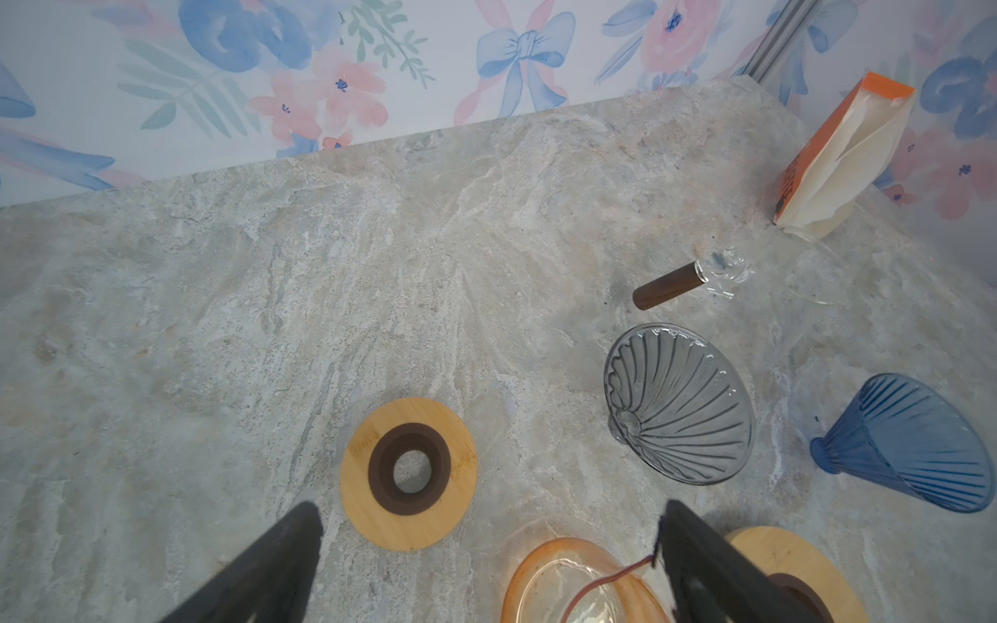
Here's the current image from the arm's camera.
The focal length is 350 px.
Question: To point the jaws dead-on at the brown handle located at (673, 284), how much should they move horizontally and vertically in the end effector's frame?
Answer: right by 168 millimeters, down by 28 millimeters

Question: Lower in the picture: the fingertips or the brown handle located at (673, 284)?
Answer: the fingertips

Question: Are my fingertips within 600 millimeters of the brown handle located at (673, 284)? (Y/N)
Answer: Y

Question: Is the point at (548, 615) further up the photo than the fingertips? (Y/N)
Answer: N

